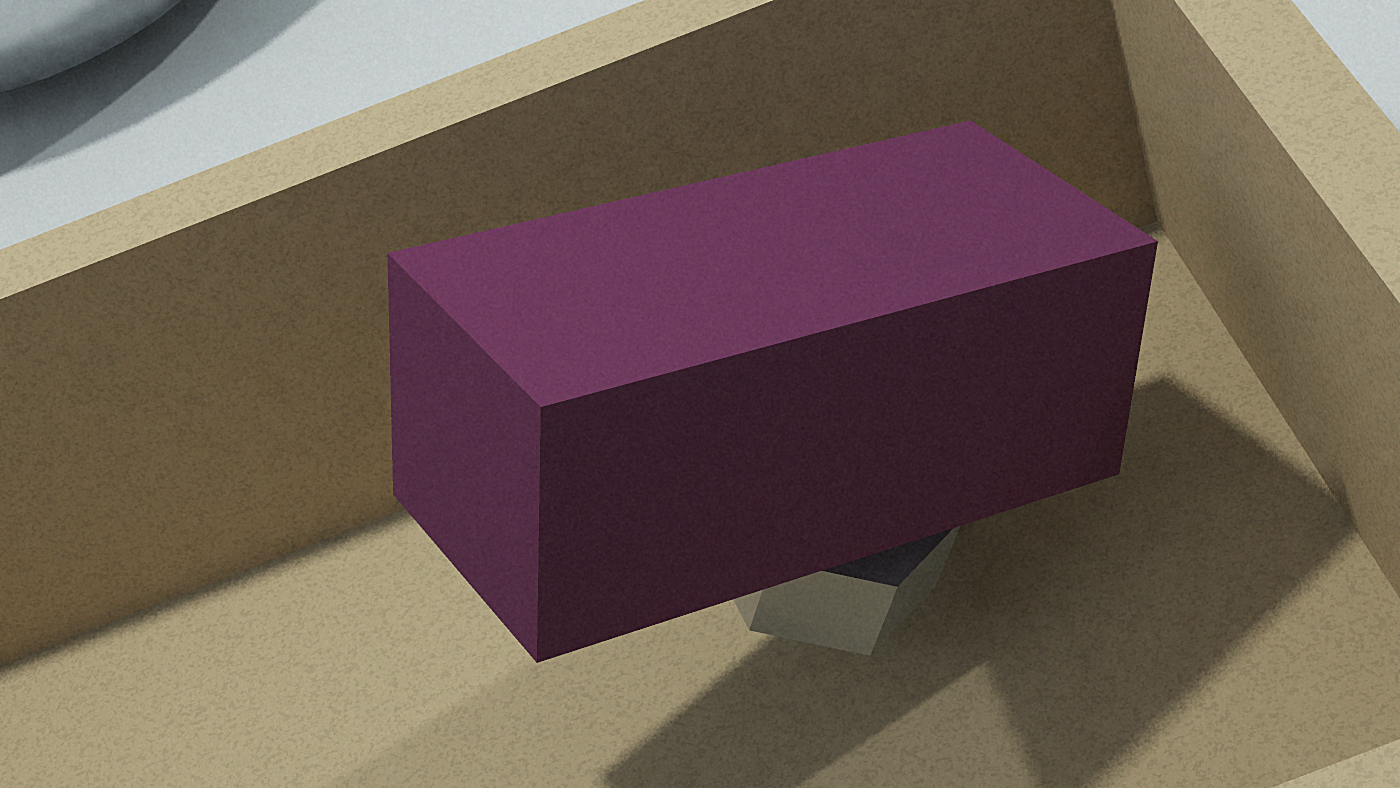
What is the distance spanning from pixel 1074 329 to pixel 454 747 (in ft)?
0.405

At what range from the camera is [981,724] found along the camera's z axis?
1.166 feet

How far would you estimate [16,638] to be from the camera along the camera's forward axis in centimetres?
42.6

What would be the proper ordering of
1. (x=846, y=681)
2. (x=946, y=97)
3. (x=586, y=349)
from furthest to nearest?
1. (x=946, y=97)
2. (x=846, y=681)
3. (x=586, y=349)

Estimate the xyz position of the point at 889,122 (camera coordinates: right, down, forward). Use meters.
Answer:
(0.032, -0.045, 0.397)

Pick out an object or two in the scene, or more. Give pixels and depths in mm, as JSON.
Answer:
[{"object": "block", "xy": [757, 377], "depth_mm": 304}]

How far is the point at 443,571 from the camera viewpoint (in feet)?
1.353

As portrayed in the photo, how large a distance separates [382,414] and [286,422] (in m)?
0.016

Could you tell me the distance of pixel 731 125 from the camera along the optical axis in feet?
1.282

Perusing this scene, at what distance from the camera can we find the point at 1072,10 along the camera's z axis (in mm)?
391

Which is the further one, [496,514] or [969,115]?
[969,115]

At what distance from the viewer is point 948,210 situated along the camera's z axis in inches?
13.26

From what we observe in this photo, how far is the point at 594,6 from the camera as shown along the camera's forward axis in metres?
0.533

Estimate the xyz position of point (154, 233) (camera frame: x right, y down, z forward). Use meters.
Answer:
(-0.087, -0.026, 0.381)

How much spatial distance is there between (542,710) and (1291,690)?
11.7 cm

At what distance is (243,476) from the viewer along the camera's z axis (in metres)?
0.414

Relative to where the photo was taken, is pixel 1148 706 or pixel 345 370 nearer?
pixel 1148 706

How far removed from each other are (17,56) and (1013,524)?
273 mm
